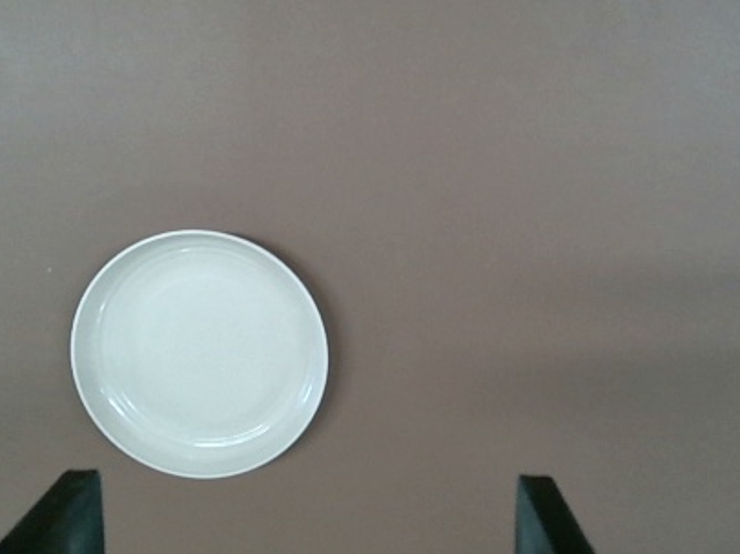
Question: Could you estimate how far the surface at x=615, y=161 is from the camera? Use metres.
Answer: It's 0.540 metres away.

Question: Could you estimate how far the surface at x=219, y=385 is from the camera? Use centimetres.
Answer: Approximately 57.4 centimetres.

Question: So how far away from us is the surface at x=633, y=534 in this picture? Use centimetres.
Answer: It's 60.4 centimetres away.

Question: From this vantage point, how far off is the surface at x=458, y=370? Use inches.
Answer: The camera is 22.6 inches from the surface at x=458, y=370.

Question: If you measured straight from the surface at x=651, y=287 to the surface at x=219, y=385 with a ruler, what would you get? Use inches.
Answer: Approximately 13.9 inches.

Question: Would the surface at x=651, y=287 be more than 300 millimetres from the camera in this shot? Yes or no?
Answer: yes

